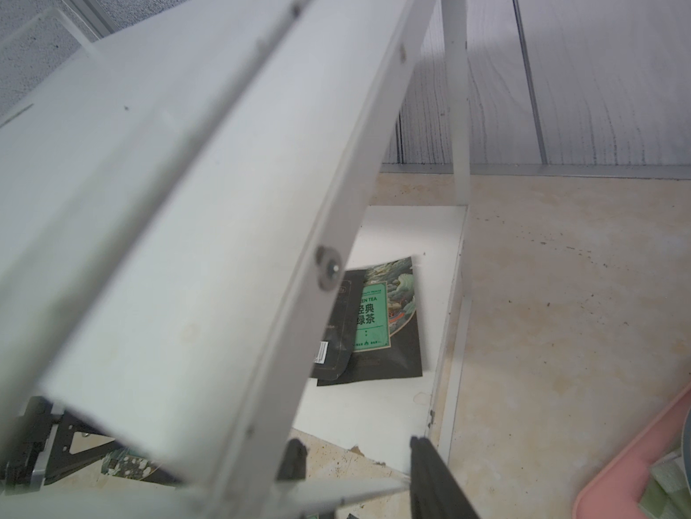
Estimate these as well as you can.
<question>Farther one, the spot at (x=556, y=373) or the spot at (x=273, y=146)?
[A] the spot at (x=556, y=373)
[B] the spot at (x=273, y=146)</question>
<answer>[A] the spot at (x=556, y=373)</answer>
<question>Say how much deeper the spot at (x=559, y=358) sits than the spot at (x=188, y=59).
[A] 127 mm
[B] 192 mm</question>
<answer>[B] 192 mm</answer>
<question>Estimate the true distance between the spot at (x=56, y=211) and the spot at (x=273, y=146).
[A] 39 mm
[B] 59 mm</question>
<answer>[B] 59 mm</answer>
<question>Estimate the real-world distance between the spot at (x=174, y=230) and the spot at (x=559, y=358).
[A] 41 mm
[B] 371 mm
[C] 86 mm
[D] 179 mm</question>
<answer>[B] 371 mm</answer>
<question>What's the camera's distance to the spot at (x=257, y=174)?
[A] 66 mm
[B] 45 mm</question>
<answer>[A] 66 mm</answer>
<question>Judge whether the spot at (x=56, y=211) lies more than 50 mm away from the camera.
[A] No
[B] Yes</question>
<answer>[B] Yes</answer>
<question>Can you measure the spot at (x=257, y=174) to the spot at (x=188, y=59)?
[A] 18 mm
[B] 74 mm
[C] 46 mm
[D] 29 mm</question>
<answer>[B] 74 mm</answer>
